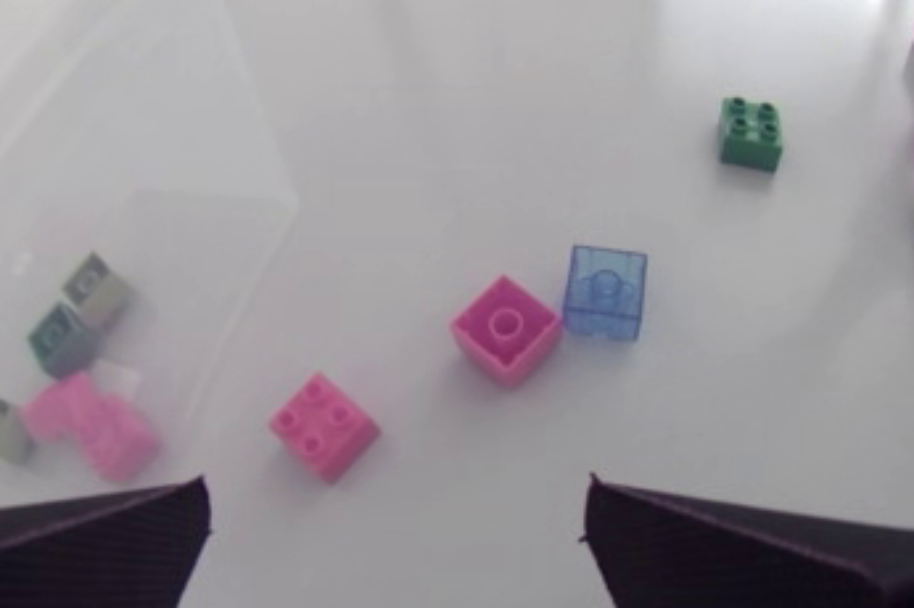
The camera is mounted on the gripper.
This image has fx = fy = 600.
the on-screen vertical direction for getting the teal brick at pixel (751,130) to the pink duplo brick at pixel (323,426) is down
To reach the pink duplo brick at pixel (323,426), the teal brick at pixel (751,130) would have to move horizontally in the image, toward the left.
